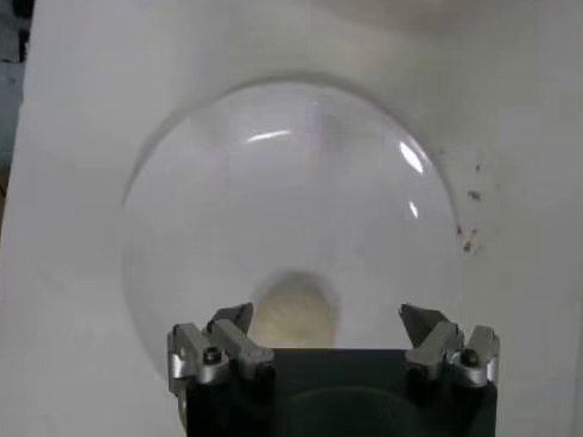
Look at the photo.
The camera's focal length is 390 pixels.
What is the true 3D distance from the plate @ x=222, y=190 to the surface at x=422, y=232? Approximately 20.1 centimeters.
Tell me the distance between the camera and the plate @ x=222, y=190. Looks like 37.0 centimeters.
what's the real distance the surface at x=61, y=59 to the surface at x=101, y=100 They're about 4.9 centimeters apart.
Compute the norm of the vector from the surface at x=271, y=292 to the surface at x=147, y=140. ~18.5 centimeters
Checking: how far is the surface at x=271, y=292 from my camera right now? Maybe 38.0 centimeters.
Depth to the surface at x=375, y=279, please. Somewhere near 39.2 centimeters.
Next, the distance between the surface at x=280, y=102 and the surface at x=375, y=279. Somewhere around 19.6 centimeters.
